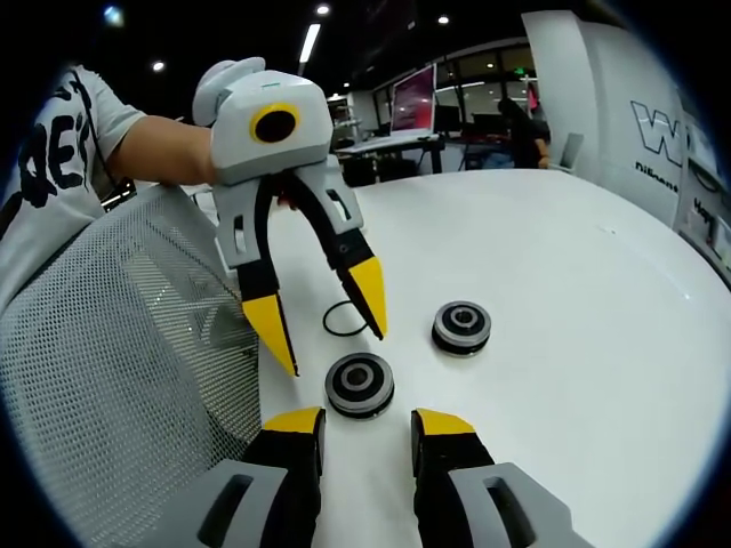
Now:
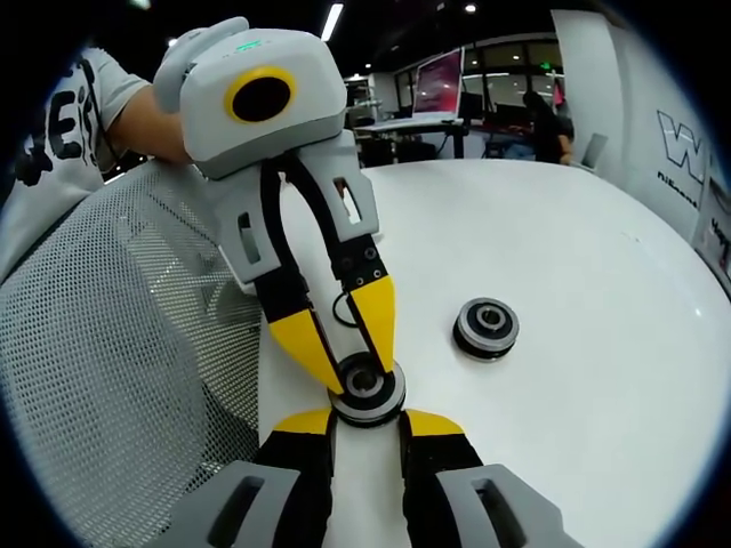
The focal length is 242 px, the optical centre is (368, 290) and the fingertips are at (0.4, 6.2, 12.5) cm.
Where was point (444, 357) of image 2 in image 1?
[424, 355]
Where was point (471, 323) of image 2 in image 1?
[446, 324]
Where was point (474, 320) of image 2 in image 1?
[449, 321]
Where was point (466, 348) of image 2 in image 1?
[443, 346]
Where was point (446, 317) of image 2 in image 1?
[424, 319]
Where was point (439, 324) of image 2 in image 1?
[419, 327]
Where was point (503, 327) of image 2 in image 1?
[475, 324]
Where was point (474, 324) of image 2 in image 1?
[449, 324]
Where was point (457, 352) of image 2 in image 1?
[435, 349]
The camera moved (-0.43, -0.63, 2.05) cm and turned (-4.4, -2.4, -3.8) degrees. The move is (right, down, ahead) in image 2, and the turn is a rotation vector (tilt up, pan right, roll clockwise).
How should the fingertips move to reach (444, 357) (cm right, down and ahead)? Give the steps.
Same point in image 1: (424, 355)
Lens distortion: too large to triangulate
Estimated depth ≈ 14.5 cm
Right of the camera ≈ 4.9 cm
Down from the camera ≈ 4.3 cm
Offset = (right, down, depth) - fingertips = (4.9, 4.3, 14.5) - (0.4, 6.2, 12.5) = (4.5, -1.9, 2.0) cm
Would the fingertips close on that exact spot? no
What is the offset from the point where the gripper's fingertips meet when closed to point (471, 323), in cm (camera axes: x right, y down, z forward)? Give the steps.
Same point in image 1: (446, 324)
Lens distortion: too large to triangulate
Estimated depth ≈ 13.9 cm
Right of the camera ≈ 6.3 cm
Down from the camera ≈ 2.0 cm
Offset = (right, down, depth) - fingertips = (6.3, 2.0, 13.9) - (0.4, 6.2, 12.5) = (5.9, -4.2, 1.4) cm
Would the fingertips close on that exact spot? no
